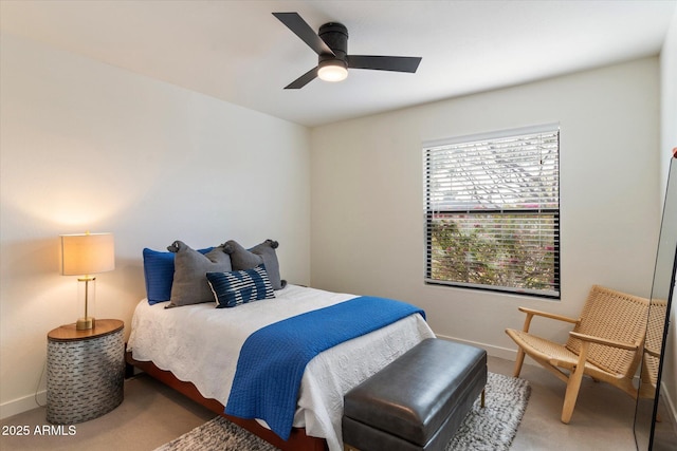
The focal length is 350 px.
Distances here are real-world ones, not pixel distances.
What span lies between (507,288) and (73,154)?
13.0 feet

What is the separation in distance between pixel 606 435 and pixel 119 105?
4.31 metres

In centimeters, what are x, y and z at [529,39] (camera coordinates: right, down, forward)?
(134, -131, 248)

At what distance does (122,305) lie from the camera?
3016 mm

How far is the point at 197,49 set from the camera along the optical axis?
2.62 metres

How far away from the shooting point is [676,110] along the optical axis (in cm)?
216

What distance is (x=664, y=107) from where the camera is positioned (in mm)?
2531

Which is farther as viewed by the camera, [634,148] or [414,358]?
[634,148]

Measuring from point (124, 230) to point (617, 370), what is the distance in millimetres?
3920

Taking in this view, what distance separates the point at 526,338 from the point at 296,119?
11.3 feet

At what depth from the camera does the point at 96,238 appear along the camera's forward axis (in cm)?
247

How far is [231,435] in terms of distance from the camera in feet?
7.13

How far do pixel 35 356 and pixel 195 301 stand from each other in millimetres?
1151

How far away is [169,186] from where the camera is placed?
335 cm

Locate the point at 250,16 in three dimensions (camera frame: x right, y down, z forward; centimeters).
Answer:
(-55, -131, 220)

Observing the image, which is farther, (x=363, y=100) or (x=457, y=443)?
(x=363, y=100)

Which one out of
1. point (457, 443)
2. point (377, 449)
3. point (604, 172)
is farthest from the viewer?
point (604, 172)

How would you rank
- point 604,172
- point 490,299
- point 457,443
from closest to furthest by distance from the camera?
point 457,443 < point 604,172 < point 490,299

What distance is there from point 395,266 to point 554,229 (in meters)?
1.65

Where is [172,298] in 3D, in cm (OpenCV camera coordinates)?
(-130, 57, 277)

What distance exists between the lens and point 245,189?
4.04m

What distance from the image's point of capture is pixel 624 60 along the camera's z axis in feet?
9.23
